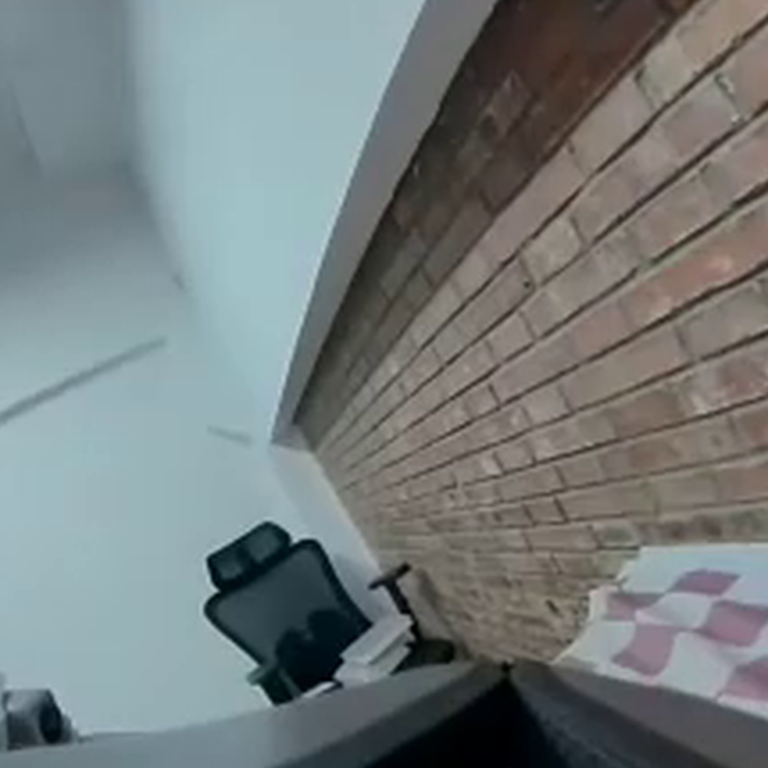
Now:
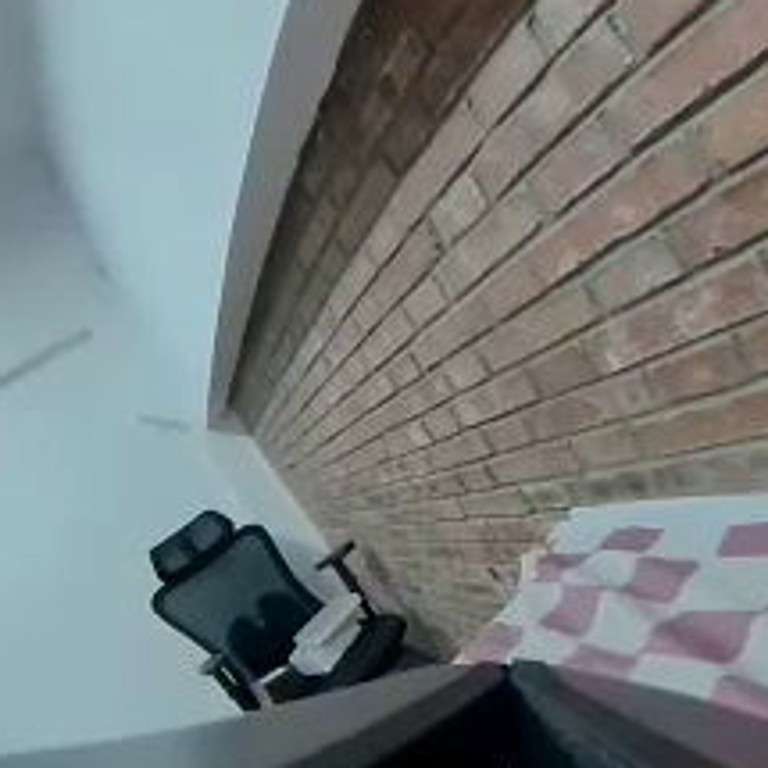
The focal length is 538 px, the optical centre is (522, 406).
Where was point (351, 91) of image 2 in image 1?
[451, 129]
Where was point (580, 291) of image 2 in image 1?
[671, 335]
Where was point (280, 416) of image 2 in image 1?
[346, 436]
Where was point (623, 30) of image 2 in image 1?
[731, 89]
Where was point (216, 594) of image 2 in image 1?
[268, 606]
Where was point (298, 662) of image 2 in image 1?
[343, 679]
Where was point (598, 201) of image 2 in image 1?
[695, 251]
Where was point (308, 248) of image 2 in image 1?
[393, 277]
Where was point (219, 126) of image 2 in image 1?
[320, 157]
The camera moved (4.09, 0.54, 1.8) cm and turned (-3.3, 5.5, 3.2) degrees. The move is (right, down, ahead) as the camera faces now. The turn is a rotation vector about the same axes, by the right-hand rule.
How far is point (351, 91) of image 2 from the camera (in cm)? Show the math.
Match in image 1: (451, 129)
Lens distortion: too large to triangulate
Depth by eye ~ 64.4 cm
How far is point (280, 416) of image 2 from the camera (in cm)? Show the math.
Match in image 1: (346, 436)
Lens distortion: too large to triangulate
Depth by eye ~ 171.9 cm
